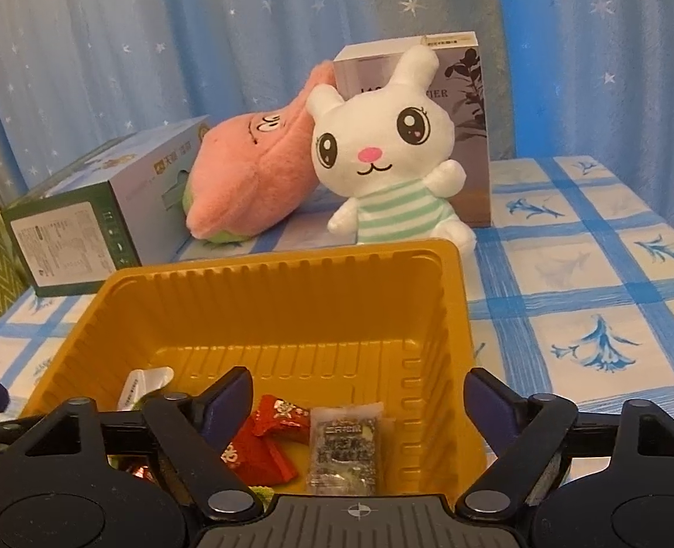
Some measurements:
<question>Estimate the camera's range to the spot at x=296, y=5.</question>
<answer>59.4 cm.</answer>
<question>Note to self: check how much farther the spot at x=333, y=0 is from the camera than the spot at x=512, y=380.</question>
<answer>32.3 cm.</answer>
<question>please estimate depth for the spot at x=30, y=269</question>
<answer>46.2 cm.</answer>
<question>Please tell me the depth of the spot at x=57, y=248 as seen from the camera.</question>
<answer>43.6 cm.</answer>
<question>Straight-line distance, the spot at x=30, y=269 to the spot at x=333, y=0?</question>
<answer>57.9 cm.</answer>
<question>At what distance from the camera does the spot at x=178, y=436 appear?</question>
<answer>7.6 cm.</answer>
